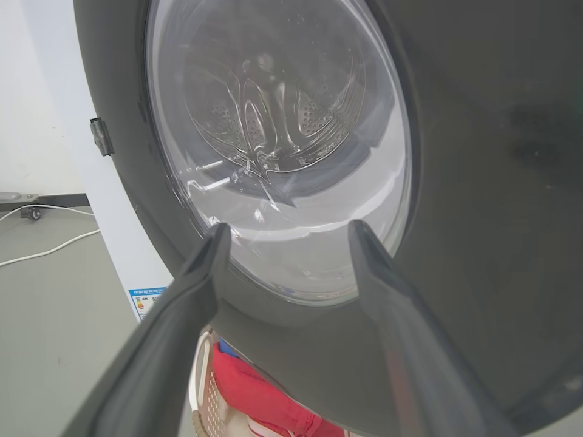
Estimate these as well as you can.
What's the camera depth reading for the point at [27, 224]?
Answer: The range from the camera to the point at [27, 224] is 995 millimetres.
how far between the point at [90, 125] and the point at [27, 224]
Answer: Straight-line distance, the point at [90, 125] to the point at [27, 224]: 887 millimetres.
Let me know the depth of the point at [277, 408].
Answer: The point at [277, 408] has a depth from the camera of 425 millimetres.
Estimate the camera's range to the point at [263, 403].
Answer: Measured from the camera, the point at [263, 403] is 433 millimetres away.
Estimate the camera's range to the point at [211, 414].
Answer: Measured from the camera, the point at [211, 414] is 426 millimetres away.
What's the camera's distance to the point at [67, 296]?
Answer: The distance from the camera to the point at [67, 296] is 743 millimetres.
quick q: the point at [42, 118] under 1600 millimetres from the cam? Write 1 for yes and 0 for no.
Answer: 1
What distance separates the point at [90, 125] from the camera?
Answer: From the lens, the point at [90, 125] is about 379 millimetres away.
